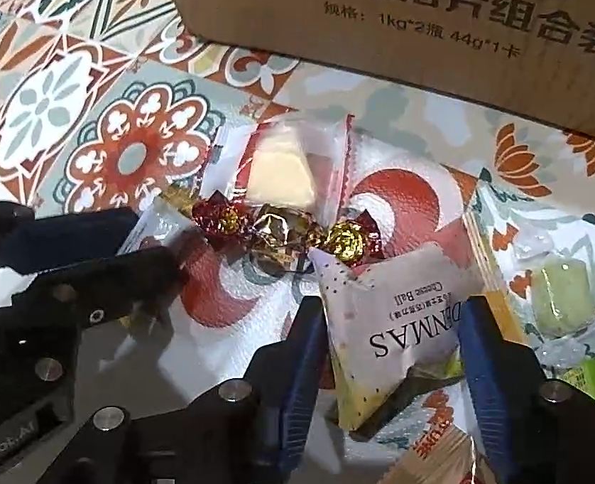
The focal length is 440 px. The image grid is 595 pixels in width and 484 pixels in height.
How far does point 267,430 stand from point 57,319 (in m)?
0.066

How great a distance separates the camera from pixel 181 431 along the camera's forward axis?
74mm

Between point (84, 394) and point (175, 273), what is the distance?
2.54 inches

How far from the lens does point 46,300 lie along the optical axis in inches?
4.26

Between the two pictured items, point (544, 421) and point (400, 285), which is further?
point (400, 285)

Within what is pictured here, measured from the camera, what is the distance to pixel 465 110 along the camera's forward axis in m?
0.158

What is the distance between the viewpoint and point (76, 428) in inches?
5.71

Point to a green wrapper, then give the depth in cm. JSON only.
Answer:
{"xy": [590, 377], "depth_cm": 10.9}

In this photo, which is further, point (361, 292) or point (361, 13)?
point (361, 13)

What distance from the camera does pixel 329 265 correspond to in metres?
0.116

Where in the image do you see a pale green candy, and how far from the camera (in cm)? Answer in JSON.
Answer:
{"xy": [558, 295], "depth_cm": 12.3}

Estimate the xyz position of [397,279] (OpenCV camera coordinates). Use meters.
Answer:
(0.026, 0.010, 0.112)

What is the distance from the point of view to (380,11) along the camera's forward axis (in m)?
0.132

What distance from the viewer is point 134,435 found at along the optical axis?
0.243 ft

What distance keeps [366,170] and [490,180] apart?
4.6 centimetres

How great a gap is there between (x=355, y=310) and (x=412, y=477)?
45mm

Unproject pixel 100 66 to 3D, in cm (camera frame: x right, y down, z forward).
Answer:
(-11.5, -9.1, 21.3)

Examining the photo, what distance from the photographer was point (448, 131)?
0.156 meters
